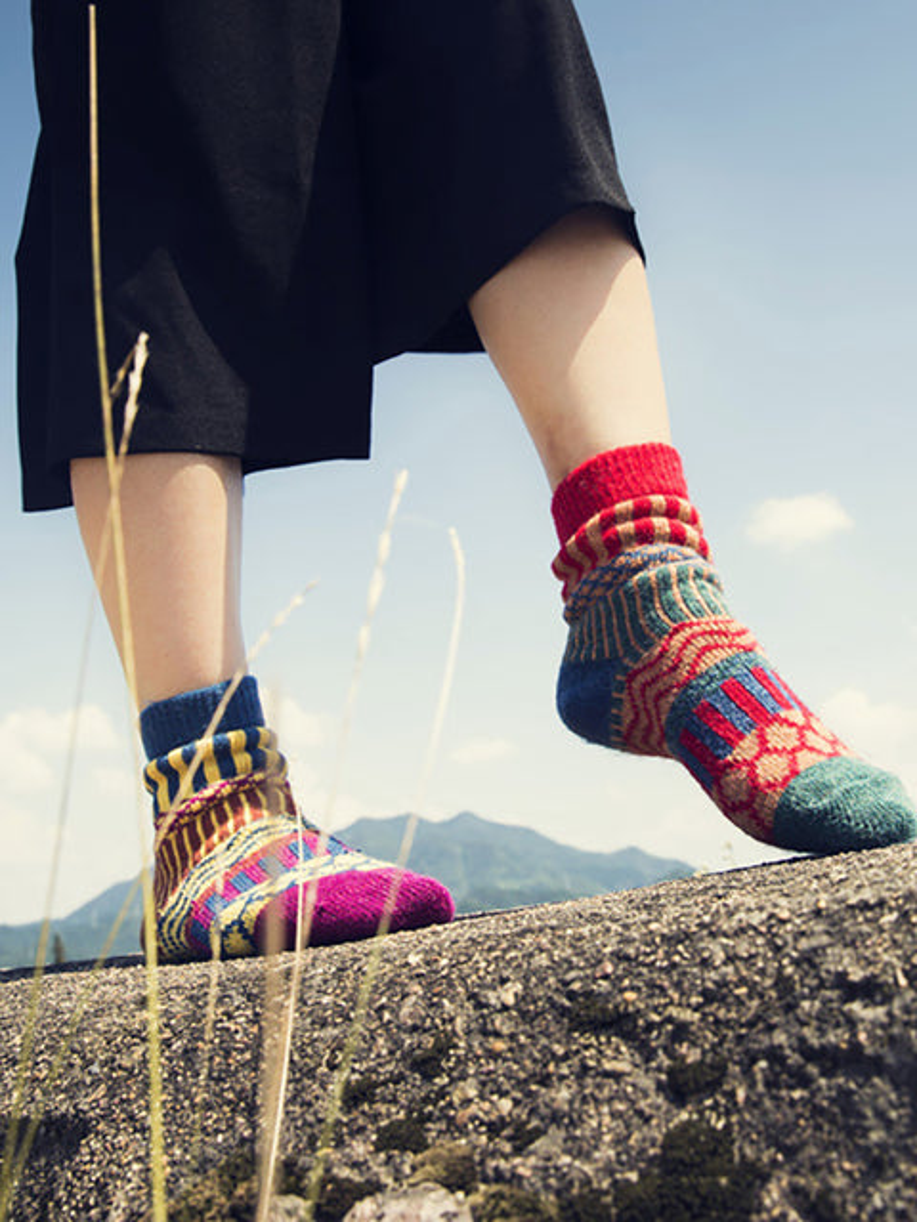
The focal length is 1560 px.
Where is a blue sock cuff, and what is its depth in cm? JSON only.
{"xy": [197, 716], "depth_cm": 99.2}
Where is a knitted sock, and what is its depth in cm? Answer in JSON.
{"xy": [256, 844], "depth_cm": 97.0}
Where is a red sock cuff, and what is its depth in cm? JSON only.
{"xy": [616, 484], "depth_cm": 96.5}
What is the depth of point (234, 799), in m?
0.992
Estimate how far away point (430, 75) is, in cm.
102.3
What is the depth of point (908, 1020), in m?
0.653
